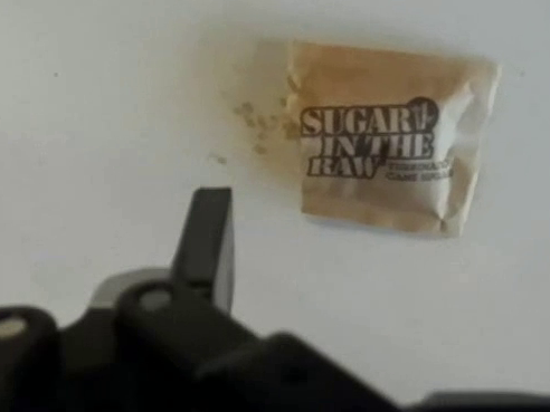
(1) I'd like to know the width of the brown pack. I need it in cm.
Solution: approximately 5.3 centimeters
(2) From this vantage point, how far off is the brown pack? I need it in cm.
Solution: approximately 20.9 centimeters
